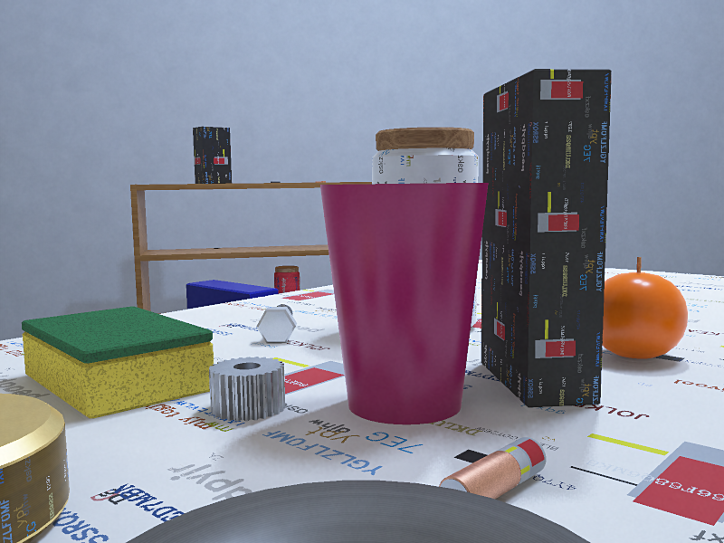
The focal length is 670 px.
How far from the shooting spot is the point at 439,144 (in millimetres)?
484

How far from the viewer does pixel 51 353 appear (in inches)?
14.41

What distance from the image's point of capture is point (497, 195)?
0.383 meters

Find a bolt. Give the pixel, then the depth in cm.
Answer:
(277,324), 48.6 cm

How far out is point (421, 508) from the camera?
20.9 cm

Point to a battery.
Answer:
(500, 470)

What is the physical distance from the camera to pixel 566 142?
12.84 inches

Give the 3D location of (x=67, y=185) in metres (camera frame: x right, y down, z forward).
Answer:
(-1.189, -0.345, 2.721)

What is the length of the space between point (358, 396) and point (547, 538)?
0.496 feet

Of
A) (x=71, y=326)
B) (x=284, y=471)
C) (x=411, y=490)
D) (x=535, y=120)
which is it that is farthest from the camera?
(x=71, y=326)

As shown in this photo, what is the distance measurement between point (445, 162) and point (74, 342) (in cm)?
27.3

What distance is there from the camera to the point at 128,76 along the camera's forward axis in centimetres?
271.4

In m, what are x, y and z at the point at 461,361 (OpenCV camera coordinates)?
(0.048, 0.044, 0.328)

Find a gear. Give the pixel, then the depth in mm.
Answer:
[247, 388], 326 mm

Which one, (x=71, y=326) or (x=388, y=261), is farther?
(x=71, y=326)

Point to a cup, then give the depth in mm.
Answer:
(404, 293), 305 mm

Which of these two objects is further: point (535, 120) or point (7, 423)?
point (535, 120)

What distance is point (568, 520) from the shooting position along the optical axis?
22.7cm

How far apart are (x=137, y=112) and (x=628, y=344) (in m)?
2.650

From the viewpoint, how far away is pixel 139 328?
382mm

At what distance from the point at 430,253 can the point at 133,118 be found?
268.8 cm
